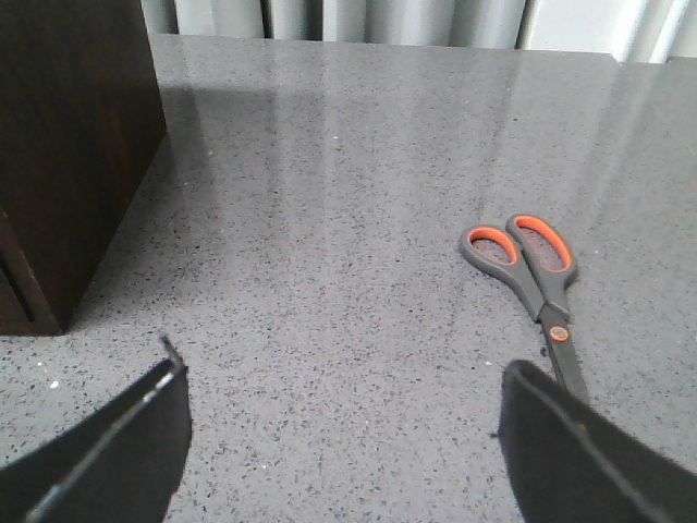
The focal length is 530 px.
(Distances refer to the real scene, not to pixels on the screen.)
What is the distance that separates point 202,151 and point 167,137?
4.3 cm

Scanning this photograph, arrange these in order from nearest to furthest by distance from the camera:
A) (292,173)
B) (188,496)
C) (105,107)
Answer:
1. (188,496)
2. (105,107)
3. (292,173)

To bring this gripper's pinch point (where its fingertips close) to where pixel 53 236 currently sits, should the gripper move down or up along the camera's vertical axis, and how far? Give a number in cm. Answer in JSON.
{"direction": "up", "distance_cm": 3.9}

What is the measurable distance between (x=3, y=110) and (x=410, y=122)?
1.217ft

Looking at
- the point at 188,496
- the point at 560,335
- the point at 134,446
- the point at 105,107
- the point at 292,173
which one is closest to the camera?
the point at 134,446

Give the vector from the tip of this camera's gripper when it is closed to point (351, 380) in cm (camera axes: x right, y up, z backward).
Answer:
(-0.2, -4.4, -19.4)

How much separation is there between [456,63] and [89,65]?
0.444 metres

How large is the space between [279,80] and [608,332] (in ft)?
1.436

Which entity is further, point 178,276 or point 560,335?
point 178,276

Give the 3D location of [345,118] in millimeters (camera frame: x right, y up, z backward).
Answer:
(-7, 136, -549)

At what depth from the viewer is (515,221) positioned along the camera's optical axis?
0.414m

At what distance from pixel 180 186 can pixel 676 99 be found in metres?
0.540

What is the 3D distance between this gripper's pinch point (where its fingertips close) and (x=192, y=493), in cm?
18.6

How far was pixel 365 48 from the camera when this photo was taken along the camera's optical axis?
2.241ft

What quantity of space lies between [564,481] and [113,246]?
36.8 centimetres

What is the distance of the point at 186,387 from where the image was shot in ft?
0.365

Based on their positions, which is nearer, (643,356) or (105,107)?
(643,356)

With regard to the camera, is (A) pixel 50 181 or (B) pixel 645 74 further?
(B) pixel 645 74

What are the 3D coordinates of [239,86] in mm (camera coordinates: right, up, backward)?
(-126, 181, -593)

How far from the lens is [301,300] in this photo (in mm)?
357

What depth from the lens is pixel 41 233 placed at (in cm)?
30.0

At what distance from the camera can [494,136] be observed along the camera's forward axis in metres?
0.528

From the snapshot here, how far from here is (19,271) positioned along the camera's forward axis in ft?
0.948

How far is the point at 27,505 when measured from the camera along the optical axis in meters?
0.063

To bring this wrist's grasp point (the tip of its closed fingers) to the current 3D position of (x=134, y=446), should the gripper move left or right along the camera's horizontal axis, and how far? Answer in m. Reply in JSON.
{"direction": "left", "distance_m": 0.036}

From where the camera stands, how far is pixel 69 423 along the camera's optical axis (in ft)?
0.939

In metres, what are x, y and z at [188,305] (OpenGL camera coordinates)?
(-0.107, -0.036, -0.350)
